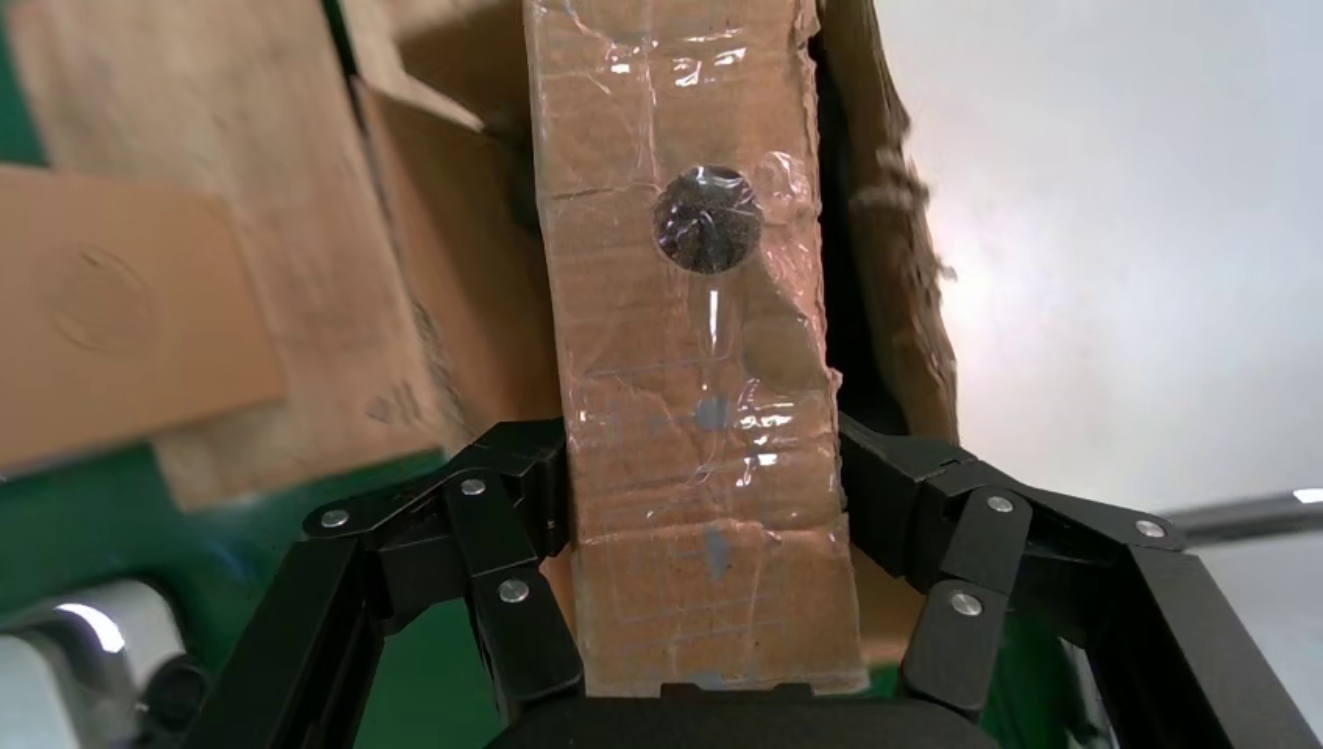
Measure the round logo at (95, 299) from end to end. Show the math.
Real size ≈ 15.6 cm
Endpoints: (87, 245), (104, 351)
Size in pixels = sqrt((104 - 87)^2 + (351 - 245)^2) = 107 px
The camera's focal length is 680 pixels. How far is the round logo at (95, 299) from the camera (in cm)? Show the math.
Depth = focal length * real size / size in pixels = 680 * 15.6 / 107 = 99.1 cm
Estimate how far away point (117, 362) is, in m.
0.986
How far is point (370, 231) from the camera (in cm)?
117.5
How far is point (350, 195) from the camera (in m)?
1.165
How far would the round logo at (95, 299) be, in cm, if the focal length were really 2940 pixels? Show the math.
Depth = focal length * real size / size in pixels = 2940 * 15.6 / 107 = 428.6 cm
